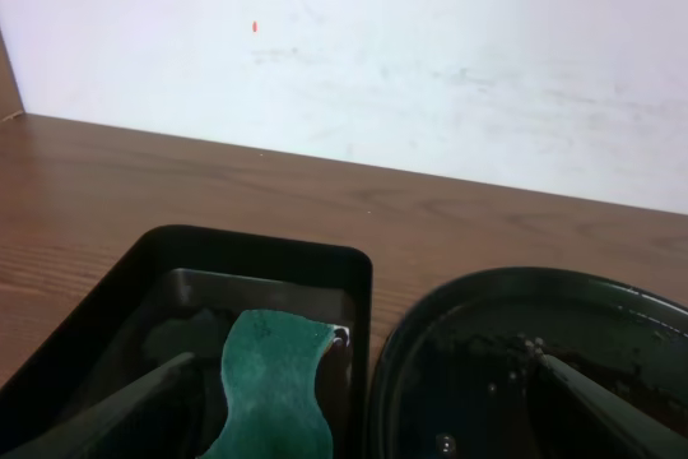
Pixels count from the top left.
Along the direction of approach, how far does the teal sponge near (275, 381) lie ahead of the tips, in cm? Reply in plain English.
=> Along the tool axis, the teal sponge near (275, 381) sits beyond the tool tip by 10.9 cm.
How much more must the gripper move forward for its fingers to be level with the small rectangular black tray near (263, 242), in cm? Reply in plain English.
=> In the gripper's forward direction, the gap from the tips to the small rectangular black tray near (263, 242) measures 23.7 cm.
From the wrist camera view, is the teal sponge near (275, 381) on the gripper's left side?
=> yep
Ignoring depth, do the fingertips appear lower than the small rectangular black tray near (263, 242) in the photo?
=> Yep.
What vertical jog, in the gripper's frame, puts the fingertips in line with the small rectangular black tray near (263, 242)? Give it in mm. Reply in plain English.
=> For the arm to point straight at the small rectangular black tray near (263, 242), its up/down shift in gripper coordinates is 91 mm down.
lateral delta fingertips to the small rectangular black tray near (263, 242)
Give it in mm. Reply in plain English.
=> Relative to the jaws, the side-to-side position of the small rectangular black tray near (263, 242) is 90 mm left.
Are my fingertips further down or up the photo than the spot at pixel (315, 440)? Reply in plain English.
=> In the photo, the fingertips appear further up.
